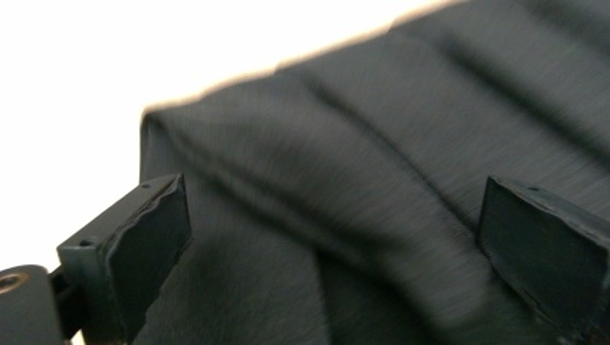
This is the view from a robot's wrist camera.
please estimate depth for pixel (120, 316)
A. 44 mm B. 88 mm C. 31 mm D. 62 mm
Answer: D. 62 mm
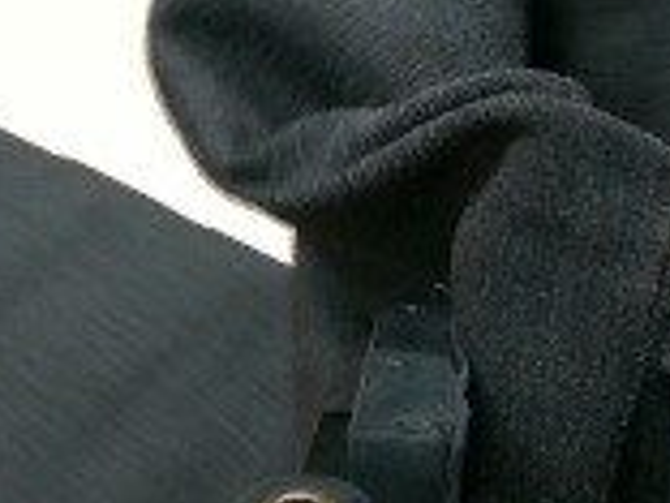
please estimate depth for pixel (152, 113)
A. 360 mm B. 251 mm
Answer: A. 360 mm
